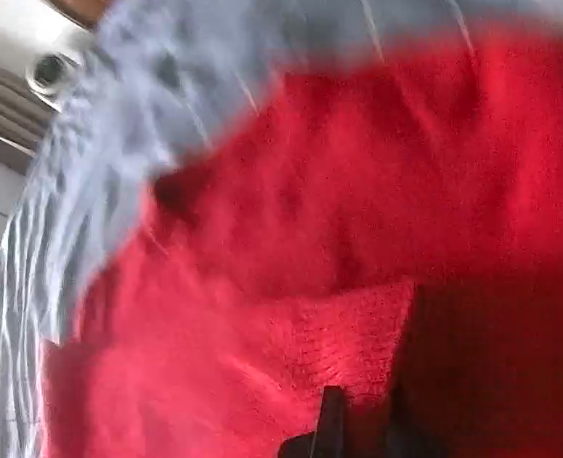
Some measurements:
The direct distance between the point at 462,115 and the red sweater at pixel 354,235 works out to 7 centimeters.
As far as I can tell, the red sweater at pixel 354,235 is 18 centimeters from the camera.
Relative to the camera, the point at 65,164 is deeper than the point at 166,159 by 34 centimeters.
Checking the point at 240,135 against the point at 123,438, the farther from the camera turns out to be the point at 240,135.
Seen from the camera, the point at 62,254 lies at a depth of 50 centimeters.
Relative to the camera, the point at 256,94 sits at a depth of 30 centimeters.
